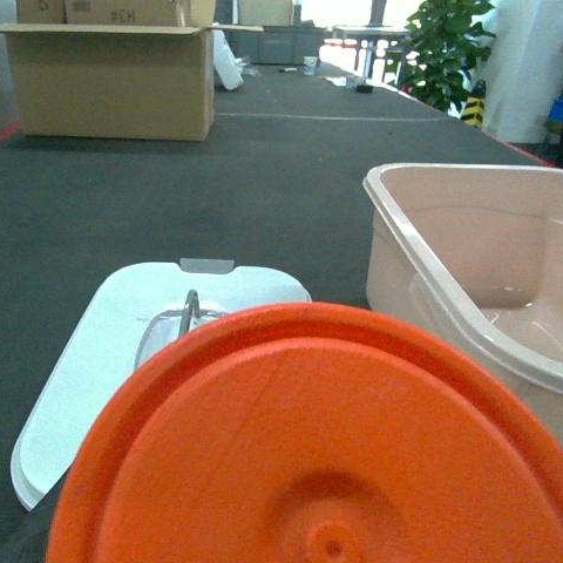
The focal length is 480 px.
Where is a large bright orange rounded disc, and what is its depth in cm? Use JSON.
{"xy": [326, 450], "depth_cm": 7.2}
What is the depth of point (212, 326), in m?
0.078
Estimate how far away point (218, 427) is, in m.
0.072
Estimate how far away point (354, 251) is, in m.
0.652
